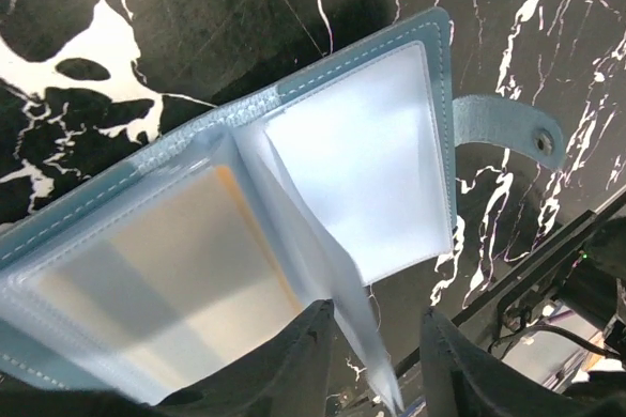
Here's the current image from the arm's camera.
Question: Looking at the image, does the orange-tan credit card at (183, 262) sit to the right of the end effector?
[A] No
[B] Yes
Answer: A

